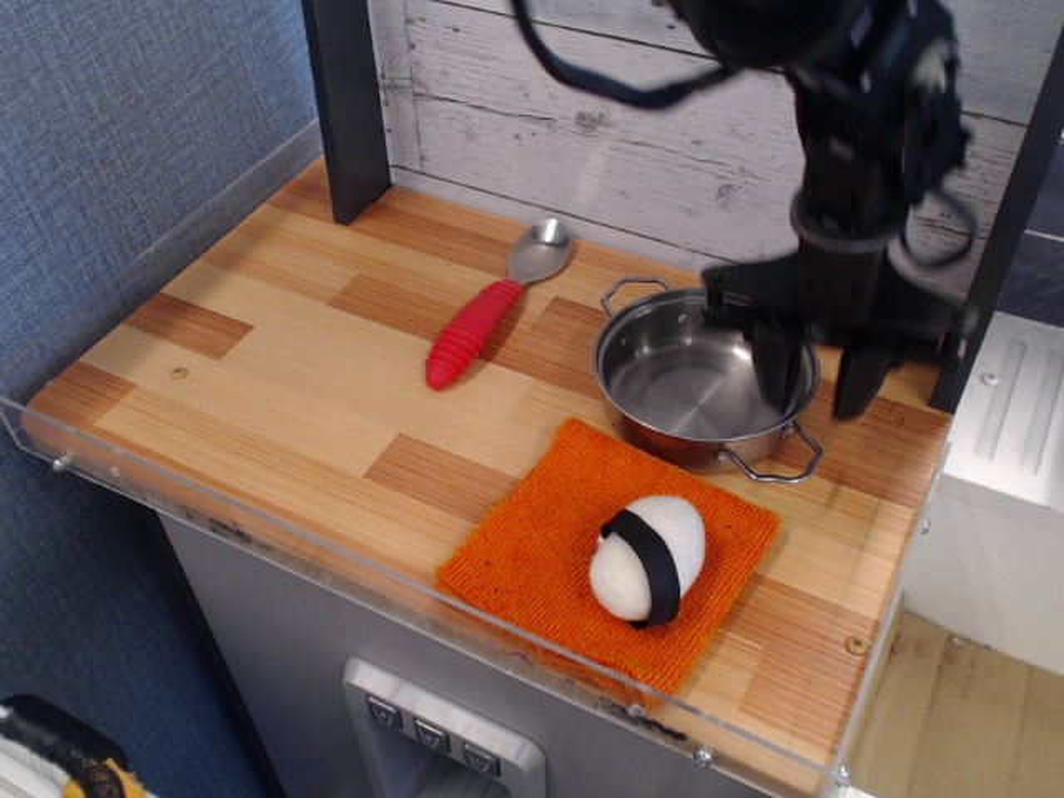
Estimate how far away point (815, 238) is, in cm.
35.3
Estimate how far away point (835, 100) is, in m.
0.351
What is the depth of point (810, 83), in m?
0.332
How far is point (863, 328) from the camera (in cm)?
40.7
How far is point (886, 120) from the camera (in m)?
0.336
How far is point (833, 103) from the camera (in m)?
0.352
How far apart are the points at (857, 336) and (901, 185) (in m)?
0.089
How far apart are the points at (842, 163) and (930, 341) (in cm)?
10.1
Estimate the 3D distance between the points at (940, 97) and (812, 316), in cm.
10.5
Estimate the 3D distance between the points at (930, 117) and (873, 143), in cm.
2.2
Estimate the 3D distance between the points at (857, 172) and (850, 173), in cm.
0.3
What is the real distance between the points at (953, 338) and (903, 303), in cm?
2.5
